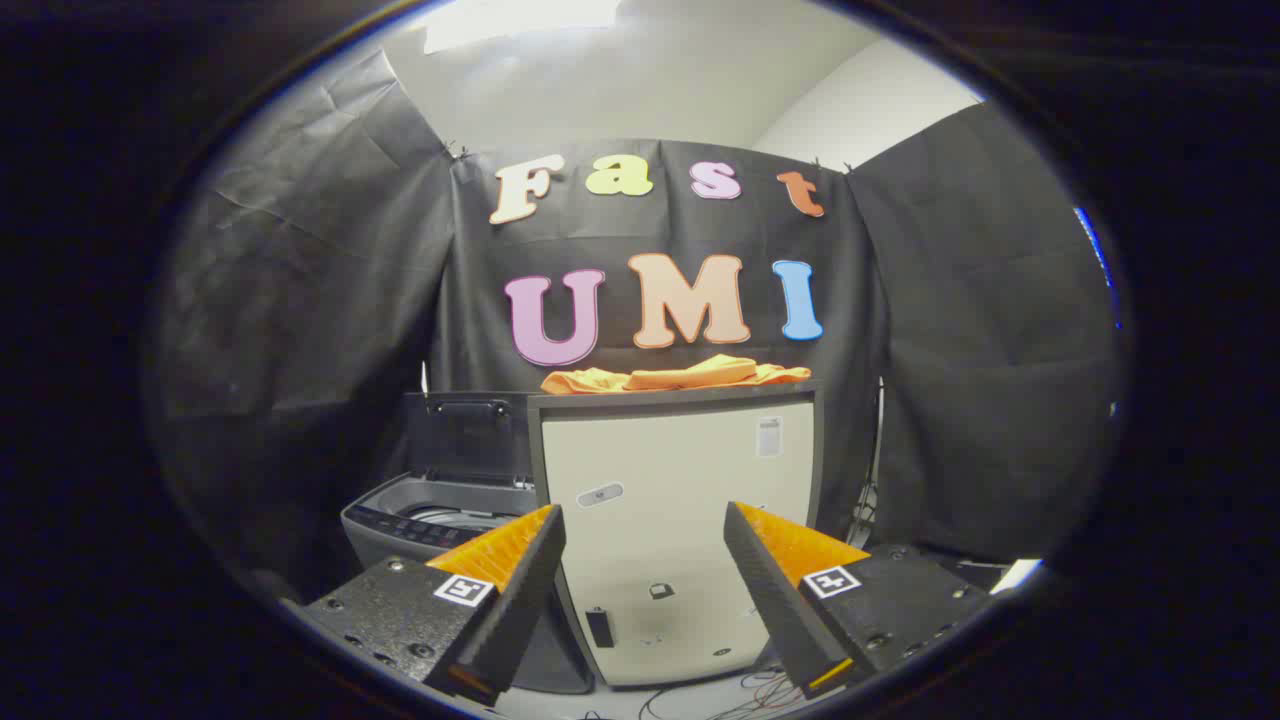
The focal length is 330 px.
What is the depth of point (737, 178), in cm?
94.9
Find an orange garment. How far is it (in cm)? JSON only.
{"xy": [726, 371], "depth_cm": 38.7}
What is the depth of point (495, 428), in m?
0.627
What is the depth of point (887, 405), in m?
0.991
